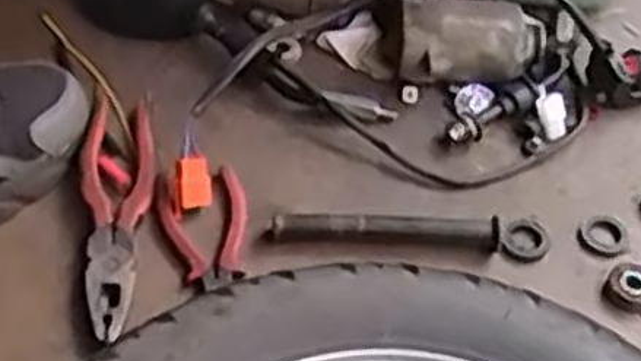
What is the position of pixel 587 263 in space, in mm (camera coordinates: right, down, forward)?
(173, 54, 686)

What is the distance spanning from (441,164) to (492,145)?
1.72 inches

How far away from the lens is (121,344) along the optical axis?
0.513 metres

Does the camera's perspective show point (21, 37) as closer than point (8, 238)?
No

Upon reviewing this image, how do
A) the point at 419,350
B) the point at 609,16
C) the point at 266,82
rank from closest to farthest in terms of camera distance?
the point at 419,350, the point at 266,82, the point at 609,16

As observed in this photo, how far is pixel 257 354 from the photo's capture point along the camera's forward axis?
0.509m

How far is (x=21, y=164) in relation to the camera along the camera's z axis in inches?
26.58

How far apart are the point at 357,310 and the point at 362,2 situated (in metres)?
0.332

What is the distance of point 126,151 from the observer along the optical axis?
734 millimetres

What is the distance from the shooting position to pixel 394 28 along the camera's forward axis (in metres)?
0.779

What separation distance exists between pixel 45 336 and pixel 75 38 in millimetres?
258

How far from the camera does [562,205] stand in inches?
28.31

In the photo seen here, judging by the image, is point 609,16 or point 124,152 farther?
point 609,16

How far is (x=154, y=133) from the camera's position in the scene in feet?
2.407

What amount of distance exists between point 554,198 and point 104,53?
0.343 metres

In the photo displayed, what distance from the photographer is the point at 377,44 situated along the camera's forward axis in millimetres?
790

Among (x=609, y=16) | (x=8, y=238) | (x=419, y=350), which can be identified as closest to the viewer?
(x=419, y=350)

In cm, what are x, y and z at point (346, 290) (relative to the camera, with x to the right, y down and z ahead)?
(1.4, 5.6, 54.7)

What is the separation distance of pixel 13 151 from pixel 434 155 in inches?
11.02

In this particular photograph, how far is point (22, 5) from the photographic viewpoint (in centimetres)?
79.9

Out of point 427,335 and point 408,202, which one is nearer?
point 427,335

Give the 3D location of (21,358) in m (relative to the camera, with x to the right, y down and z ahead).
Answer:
(-0.170, 0.101, 0.618)

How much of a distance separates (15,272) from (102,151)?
0.345 ft
